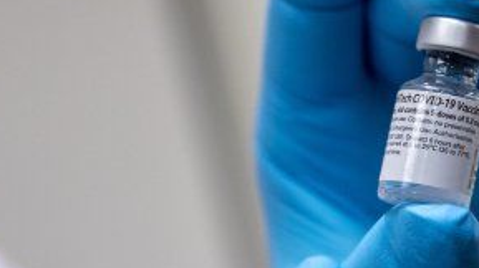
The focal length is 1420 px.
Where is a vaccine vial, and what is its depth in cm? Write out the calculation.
Position in the image: (440, 118)
Opposite edges: (418, 201), (463, 22)
Size in pixels = sqrt((463 - 418)^2 + (201 - 22)^2) = 185 px
True size: about 3.2 cm
Depth = focal length * true size / size in pixels = 1420 * 3.2 / 185 = 24.6 cm
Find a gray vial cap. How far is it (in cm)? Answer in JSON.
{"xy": [458, 38], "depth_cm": 24.6}
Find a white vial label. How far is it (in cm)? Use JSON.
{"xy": [435, 139], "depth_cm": 24.2}
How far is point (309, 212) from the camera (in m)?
0.302
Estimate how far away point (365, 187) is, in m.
0.302
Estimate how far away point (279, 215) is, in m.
0.309
